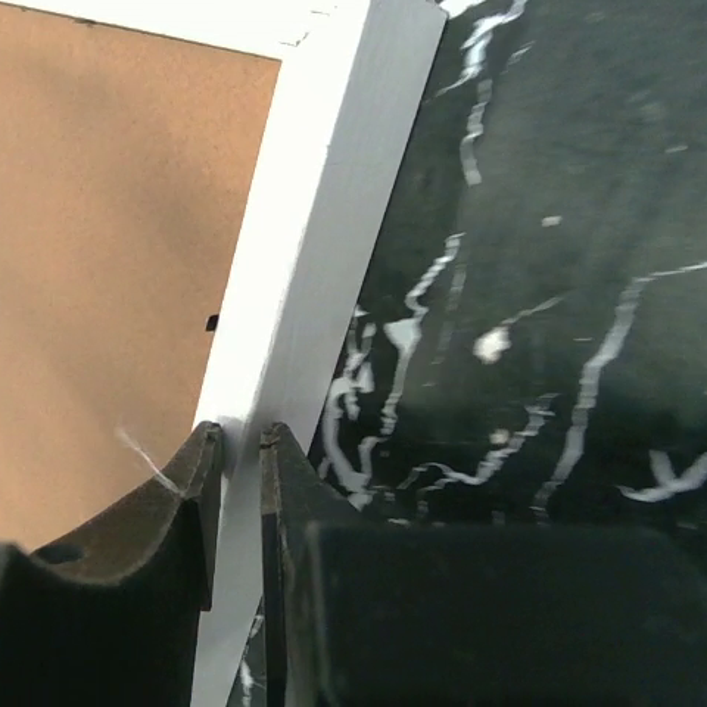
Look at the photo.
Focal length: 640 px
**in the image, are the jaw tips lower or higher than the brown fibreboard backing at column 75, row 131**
In the image, the jaw tips appear lower than the brown fibreboard backing at column 75, row 131.

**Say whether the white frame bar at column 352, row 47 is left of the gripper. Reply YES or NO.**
NO

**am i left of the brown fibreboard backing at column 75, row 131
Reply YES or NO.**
NO

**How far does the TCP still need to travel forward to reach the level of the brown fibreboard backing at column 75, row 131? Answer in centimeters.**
12.2 cm more.

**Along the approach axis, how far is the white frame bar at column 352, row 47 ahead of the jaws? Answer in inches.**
About 1.6 in along the axis.

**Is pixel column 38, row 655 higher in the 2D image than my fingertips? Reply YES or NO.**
NO.

